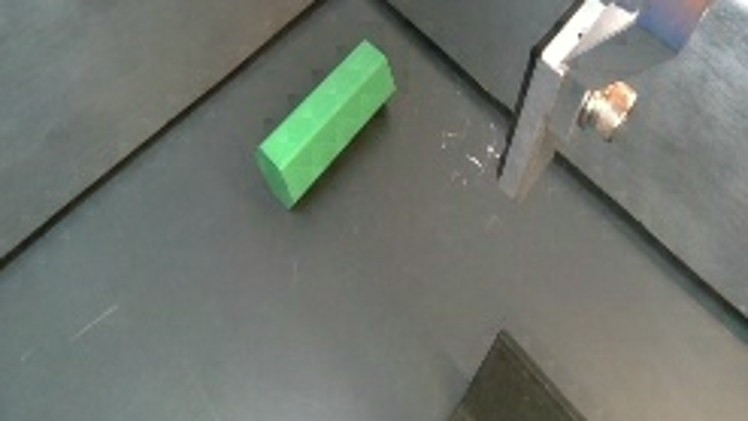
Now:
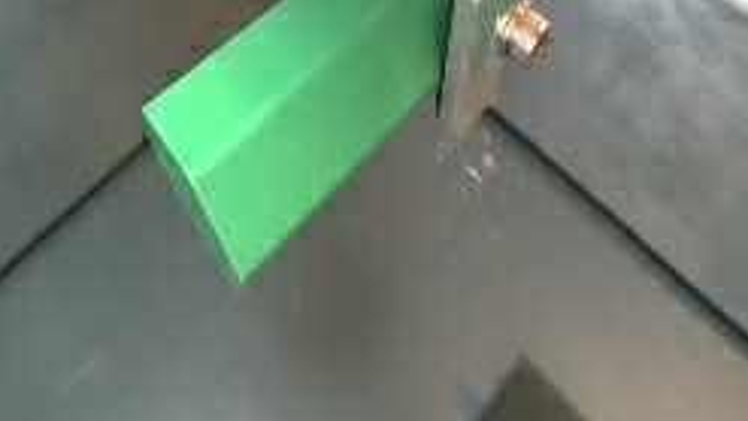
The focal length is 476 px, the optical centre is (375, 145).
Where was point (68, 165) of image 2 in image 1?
[101, 138]
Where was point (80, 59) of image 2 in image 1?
[114, 45]
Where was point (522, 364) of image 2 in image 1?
[507, 343]
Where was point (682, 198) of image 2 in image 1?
[692, 188]
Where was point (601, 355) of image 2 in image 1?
[598, 346]
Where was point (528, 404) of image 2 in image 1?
[507, 378]
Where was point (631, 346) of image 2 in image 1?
[633, 339]
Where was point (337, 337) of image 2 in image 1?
[329, 306]
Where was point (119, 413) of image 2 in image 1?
[127, 356]
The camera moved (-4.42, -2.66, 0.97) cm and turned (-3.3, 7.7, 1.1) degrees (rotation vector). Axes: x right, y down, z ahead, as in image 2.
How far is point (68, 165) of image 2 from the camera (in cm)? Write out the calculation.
Match in image 1: (101, 138)
Lens distortion: small
Corrected for the turn = (101, 138) rotated by (3.3, -7.7, -1.1) degrees = (7, 115)
Shift in x = 7 − 68 = -61 px
Pixels from centre = 7 − 375 = -368 px
Depth = (focal length × move right − pixels from centre × move ahead) ÷ shift = (476 × (-4.42) − (-368) × 0.97) ÷ (-61) = (-2103.92 − (-356.96)) ÷ (-61) = -1746.96 ÷ (-61) = 28.6 cm
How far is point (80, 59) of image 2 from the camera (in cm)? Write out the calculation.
Match in image 1: (114, 45)
Lens distortion: small, but non-square pixels can throw off triangulation
Estimated depth ≈ 28.8 cm
